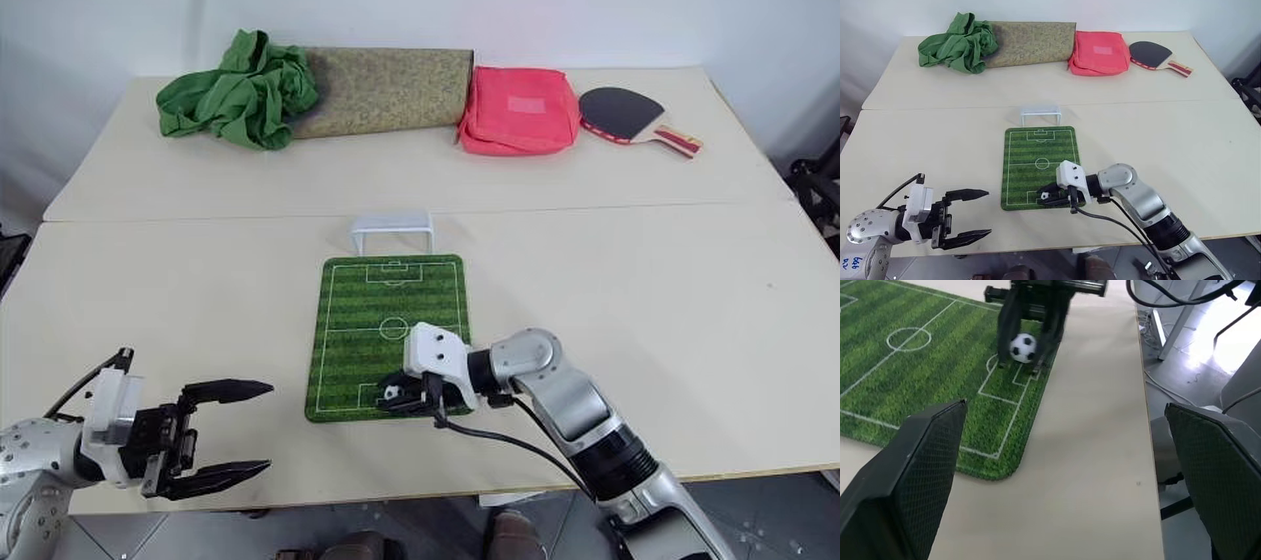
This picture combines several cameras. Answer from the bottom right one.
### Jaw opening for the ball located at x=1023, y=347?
The ball located at x=1023, y=347 is roughly 1.8 centimeters across.

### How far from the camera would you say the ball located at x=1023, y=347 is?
Looking through the camera, the ball located at x=1023, y=347 is about 21.1 centimeters away.

